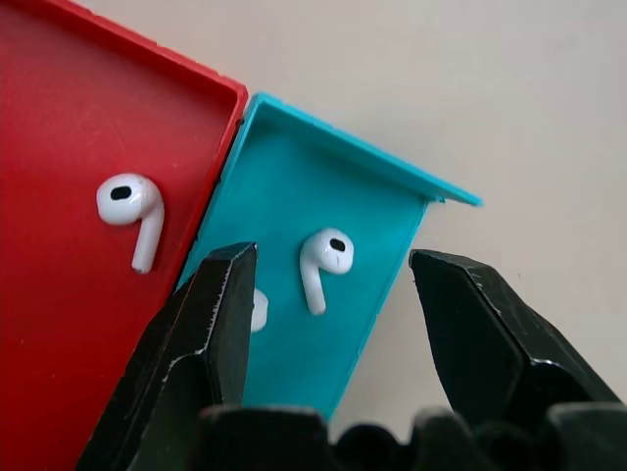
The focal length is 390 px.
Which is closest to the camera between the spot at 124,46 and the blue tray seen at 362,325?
The spot at 124,46 and the blue tray seen at 362,325 differ in depth, and the closer of them is the spot at 124,46.

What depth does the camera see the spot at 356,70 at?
The camera sees the spot at 356,70 at a depth of 12.7 centimeters.

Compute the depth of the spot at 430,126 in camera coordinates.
The z-distance from the camera to the spot at 430,126 is 13.4 centimeters.

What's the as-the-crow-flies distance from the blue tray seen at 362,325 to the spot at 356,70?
The actual distance between the blue tray seen at 362,325 and the spot at 356,70 is close to 8.8 centimeters.

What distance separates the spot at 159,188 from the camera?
The depth at the spot at 159,188 is 12.5 centimeters.

